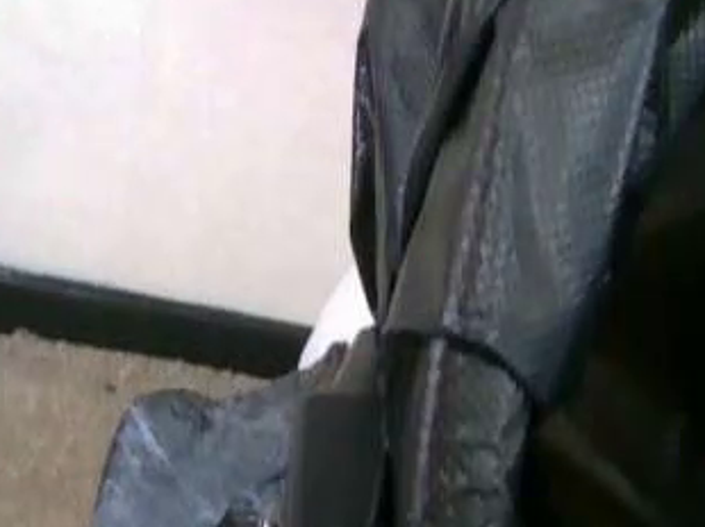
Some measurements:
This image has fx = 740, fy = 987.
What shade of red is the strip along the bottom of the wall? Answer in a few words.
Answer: It's black, not red.
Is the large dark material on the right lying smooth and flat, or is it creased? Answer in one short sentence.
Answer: It is creased, with several folds in it.
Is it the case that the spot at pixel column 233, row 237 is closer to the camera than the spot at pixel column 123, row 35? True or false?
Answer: False.
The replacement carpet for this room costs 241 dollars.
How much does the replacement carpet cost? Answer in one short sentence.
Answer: The replacement carpet costs 241 dollars.
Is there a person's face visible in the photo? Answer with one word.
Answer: No
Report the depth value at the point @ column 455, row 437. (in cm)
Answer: 9.1
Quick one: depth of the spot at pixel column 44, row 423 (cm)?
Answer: 55.9
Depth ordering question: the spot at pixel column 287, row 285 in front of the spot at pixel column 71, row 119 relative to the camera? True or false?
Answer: False.
